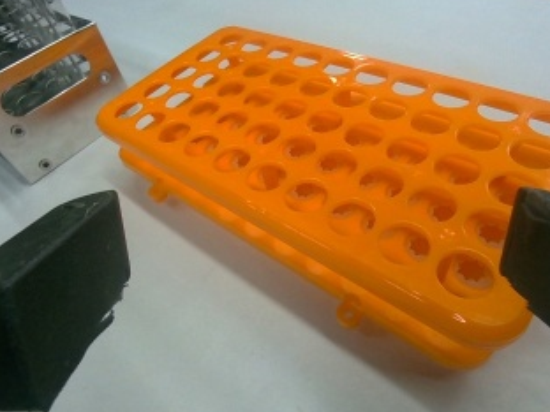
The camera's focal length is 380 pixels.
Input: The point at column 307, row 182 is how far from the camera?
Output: Approx. 0.166 meters.
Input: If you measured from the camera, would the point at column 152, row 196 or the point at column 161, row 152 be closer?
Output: The point at column 161, row 152.
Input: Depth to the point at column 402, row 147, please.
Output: Approx. 0.171 meters.
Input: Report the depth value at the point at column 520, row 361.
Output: Approx. 0.149 meters.
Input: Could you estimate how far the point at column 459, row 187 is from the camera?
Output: Approx. 0.150 meters.
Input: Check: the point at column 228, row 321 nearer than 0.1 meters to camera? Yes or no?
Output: No.
